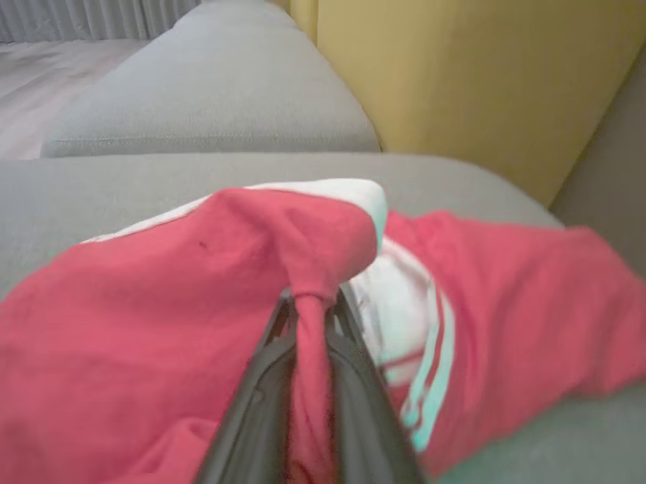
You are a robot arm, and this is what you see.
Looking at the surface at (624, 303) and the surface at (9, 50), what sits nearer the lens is the surface at (624, 303).
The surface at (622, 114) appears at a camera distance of 511 millimeters.
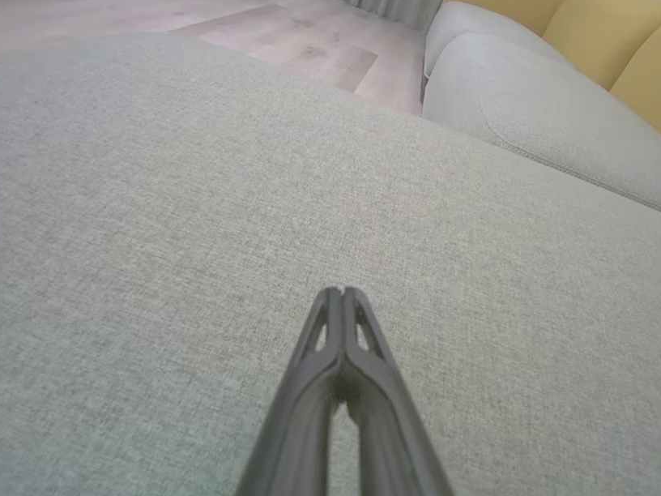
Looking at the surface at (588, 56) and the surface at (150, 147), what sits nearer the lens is the surface at (150, 147).
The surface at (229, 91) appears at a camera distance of 314 millimeters.
